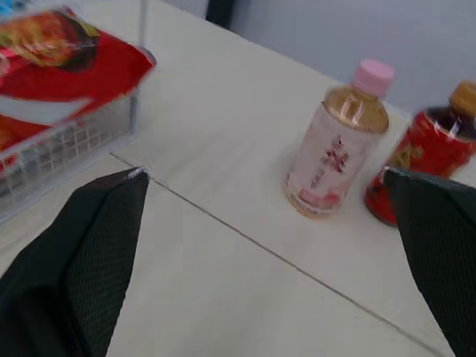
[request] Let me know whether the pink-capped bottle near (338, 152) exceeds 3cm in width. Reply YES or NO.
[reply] YES
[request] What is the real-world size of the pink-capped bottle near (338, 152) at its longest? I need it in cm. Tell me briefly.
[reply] It measures roughly 16.1cm.
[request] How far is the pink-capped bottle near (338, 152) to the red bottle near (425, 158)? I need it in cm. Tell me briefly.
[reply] Close to 8.5cm.
